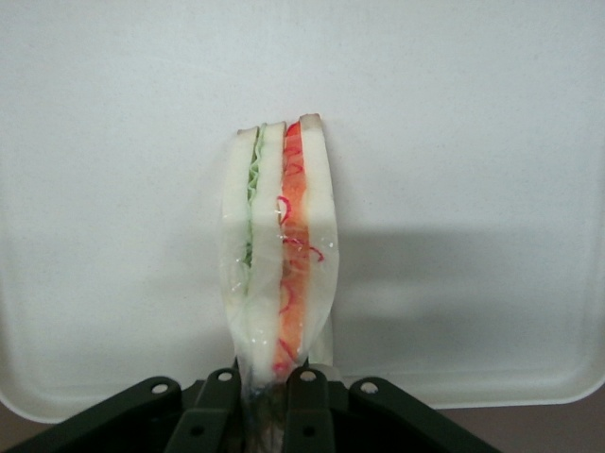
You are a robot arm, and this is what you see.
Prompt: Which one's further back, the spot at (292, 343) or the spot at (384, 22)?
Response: spot at (384, 22)

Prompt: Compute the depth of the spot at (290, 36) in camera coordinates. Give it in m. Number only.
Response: 0.19

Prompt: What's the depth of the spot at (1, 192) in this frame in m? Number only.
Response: 0.21

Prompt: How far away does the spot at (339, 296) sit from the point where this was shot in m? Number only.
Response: 0.22

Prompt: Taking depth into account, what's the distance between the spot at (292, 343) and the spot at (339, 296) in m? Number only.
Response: 0.10

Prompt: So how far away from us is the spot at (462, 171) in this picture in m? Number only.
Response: 0.21

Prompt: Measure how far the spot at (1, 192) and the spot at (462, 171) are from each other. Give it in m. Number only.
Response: 0.26

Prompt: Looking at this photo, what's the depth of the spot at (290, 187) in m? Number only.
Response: 0.16

